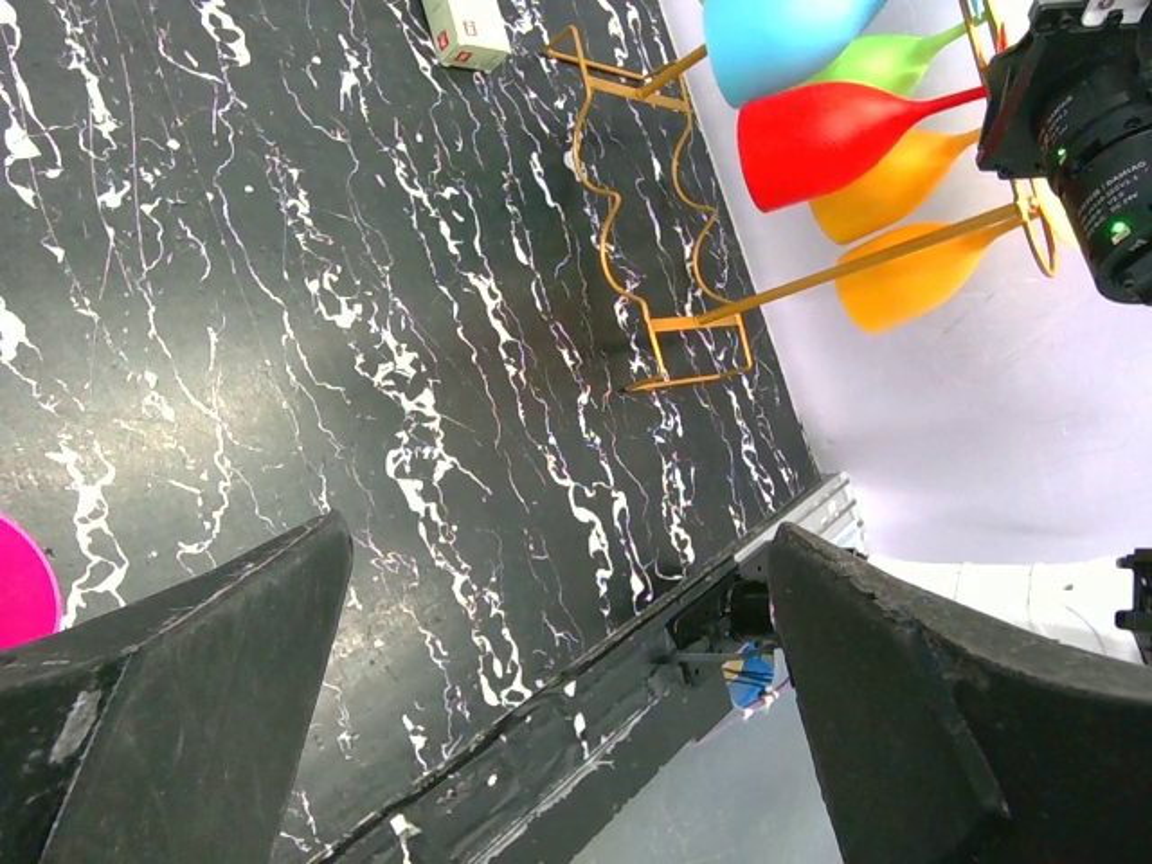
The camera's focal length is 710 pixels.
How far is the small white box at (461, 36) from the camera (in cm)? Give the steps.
Physical span ≈ 6.2 cm
Endpoints: (432, 36), (506, 36)
Apparent span = 506 − 432 = 74 px
Depth = focal length × physical span ÷ apparent span = 710 × 6.2 ÷ 74 = 59.5 cm
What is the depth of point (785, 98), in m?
0.499
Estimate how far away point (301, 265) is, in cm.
48.0
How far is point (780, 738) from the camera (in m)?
0.735
